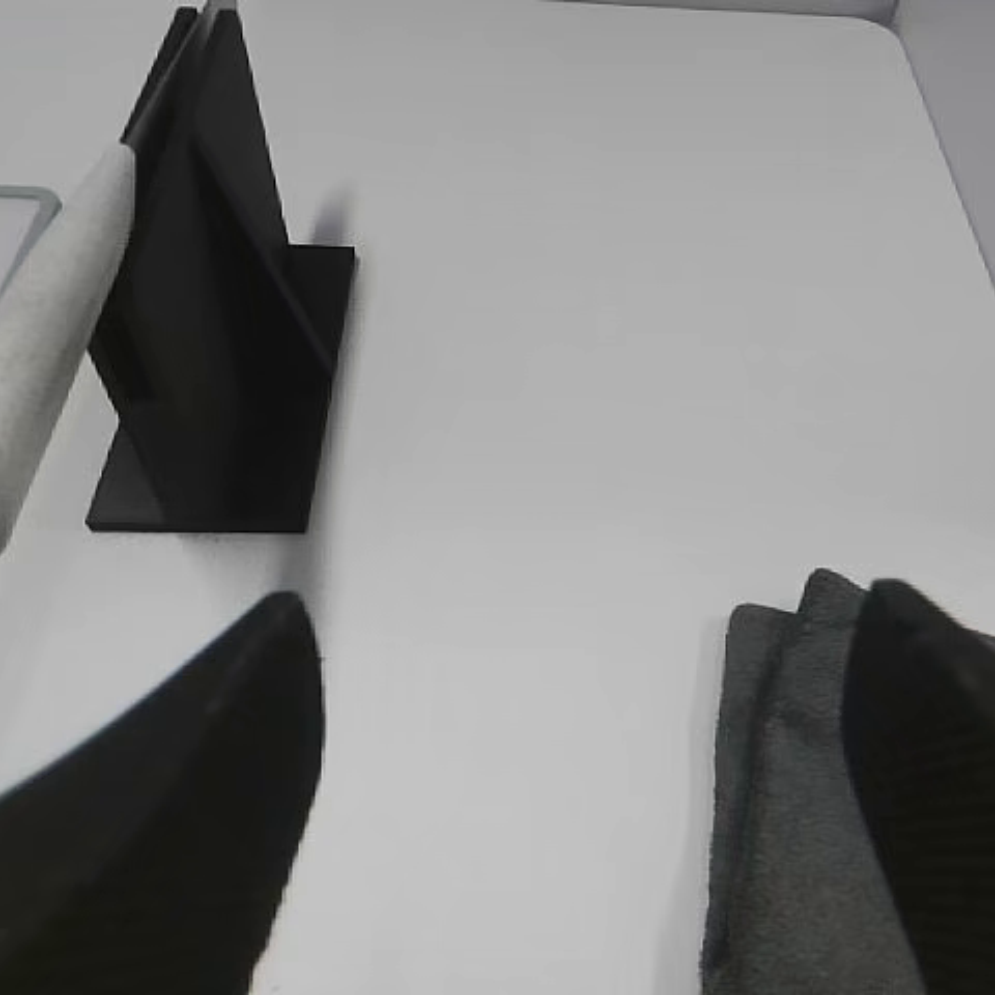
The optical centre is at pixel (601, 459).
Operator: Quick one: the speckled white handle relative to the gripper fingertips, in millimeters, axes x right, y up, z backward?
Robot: (-131, 38, -106)
